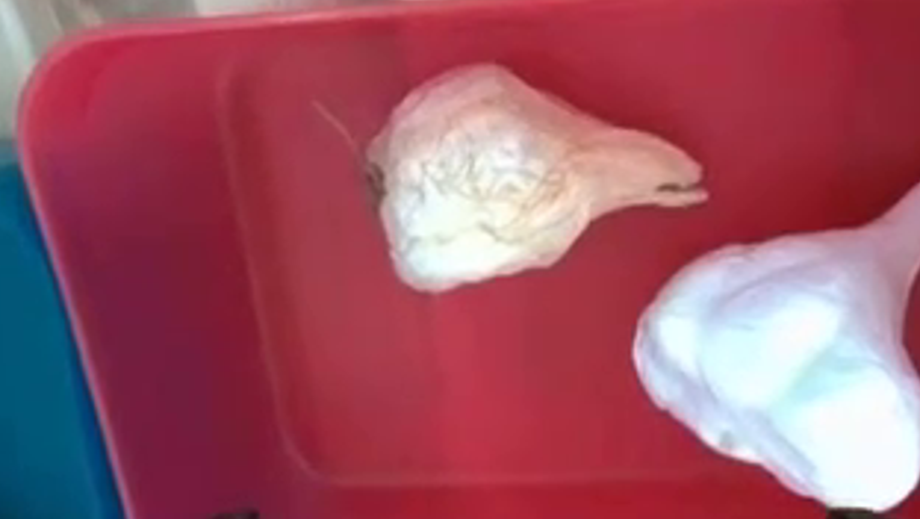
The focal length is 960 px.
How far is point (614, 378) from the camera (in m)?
0.225
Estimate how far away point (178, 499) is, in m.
0.191
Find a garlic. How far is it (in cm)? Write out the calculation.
Position in the image: (502, 166)
Edges: (512, 76), (557, 259)
Size in the image = √((557 − 512)² + (259 − 76)²) = 188 px
True size ≈ 3.4 cm
Depth = focal length × true size ÷ size in the image = 960 × 3.4 ÷ 188 = 17.4 cm
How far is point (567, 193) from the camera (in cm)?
17.2
